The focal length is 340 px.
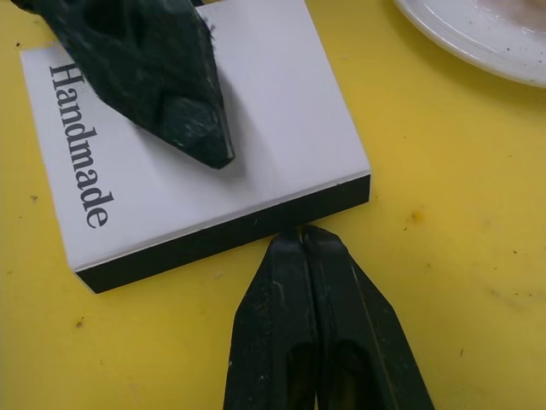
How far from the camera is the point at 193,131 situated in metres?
0.069

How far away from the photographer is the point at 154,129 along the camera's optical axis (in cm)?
7.1

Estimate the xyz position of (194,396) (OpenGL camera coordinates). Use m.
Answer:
(-0.019, -0.049, -0.084)

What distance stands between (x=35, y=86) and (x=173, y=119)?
0.179ft

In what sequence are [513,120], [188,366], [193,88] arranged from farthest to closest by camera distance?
[513,120], [188,366], [193,88]

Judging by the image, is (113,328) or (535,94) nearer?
(113,328)

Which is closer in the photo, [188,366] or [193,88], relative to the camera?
[193,88]

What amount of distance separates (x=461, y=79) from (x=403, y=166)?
42mm

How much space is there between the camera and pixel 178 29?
0.062 metres

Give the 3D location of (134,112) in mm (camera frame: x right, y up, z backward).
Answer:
(-29, 20, -70)

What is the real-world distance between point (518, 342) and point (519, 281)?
0.054 ft

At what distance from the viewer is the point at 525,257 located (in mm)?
95

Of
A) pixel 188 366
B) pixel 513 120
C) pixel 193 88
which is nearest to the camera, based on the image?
pixel 193 88

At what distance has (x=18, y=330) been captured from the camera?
0.091 meters

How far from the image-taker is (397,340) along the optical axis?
6.2cm

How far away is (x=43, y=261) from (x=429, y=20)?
148 millimetres

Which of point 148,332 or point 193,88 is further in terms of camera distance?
point 148,332

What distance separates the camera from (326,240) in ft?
0.283

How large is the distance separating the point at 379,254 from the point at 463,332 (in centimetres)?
3.0

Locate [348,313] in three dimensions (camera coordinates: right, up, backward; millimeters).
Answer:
(15, -21, -64)

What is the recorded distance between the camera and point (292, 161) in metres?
0.088

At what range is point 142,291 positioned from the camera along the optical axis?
94 millimetres
